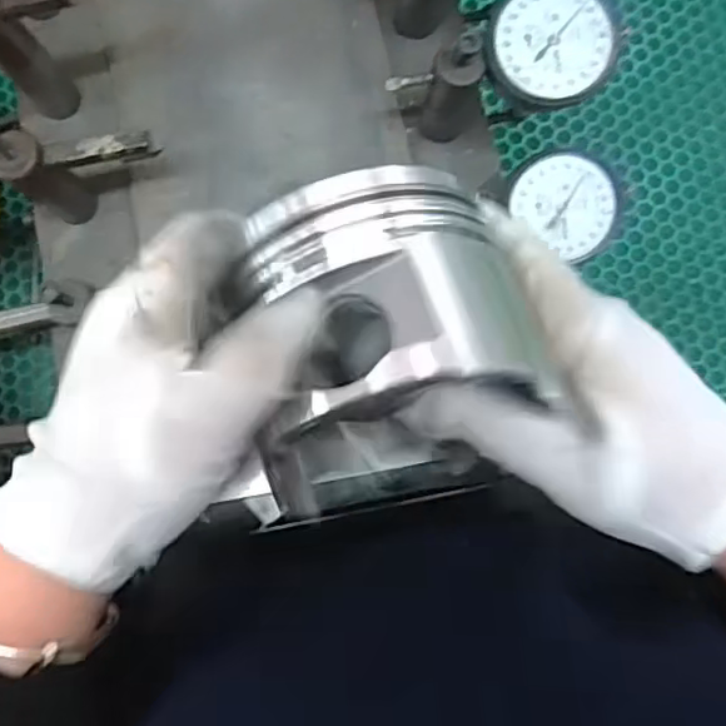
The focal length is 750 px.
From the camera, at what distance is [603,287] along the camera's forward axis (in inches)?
20.98

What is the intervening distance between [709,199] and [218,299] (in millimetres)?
416

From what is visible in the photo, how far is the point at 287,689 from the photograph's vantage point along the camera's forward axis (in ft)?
0.81

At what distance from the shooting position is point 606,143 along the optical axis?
1.774 ft

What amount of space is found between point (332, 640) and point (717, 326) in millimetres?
386

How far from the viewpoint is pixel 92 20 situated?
39.5 cm

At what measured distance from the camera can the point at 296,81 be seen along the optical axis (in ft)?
1.26

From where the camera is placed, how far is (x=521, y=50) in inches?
12.70

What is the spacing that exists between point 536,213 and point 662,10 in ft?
0.94

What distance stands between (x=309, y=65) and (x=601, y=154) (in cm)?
24.5

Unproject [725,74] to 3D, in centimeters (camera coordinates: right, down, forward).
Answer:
(24.9, -20.5, 54.6)

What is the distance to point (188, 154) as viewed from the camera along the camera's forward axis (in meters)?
0.38

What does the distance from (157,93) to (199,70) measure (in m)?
0.03

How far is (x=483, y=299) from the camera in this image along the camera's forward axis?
255 millimetres

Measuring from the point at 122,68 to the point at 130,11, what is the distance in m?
0.03

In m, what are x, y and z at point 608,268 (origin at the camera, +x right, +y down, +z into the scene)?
(0.163, -0.068, 0.533)

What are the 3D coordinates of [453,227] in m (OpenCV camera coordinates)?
(0.030, -0.049, 0.267)

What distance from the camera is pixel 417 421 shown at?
0.891ft
